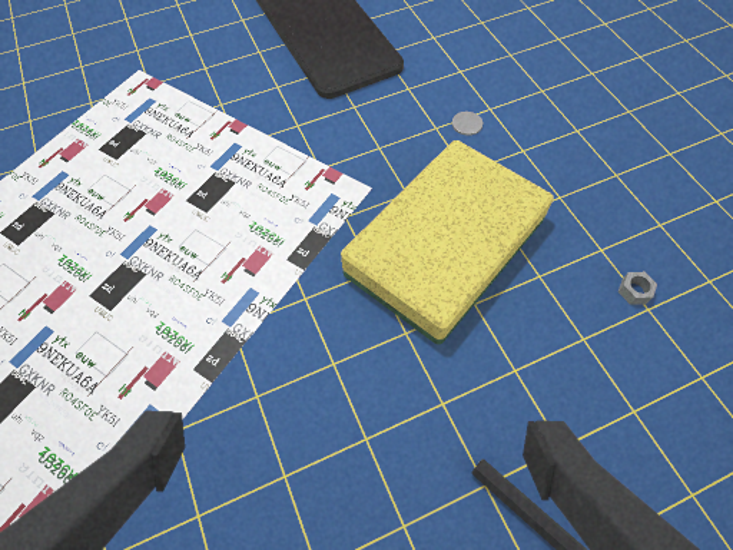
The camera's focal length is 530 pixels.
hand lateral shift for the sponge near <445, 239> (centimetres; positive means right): 4.7
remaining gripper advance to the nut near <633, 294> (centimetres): 14.2
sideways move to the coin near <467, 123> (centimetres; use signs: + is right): 7.3
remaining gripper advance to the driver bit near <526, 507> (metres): 0.063
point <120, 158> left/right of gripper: left
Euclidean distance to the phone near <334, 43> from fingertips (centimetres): 33.0
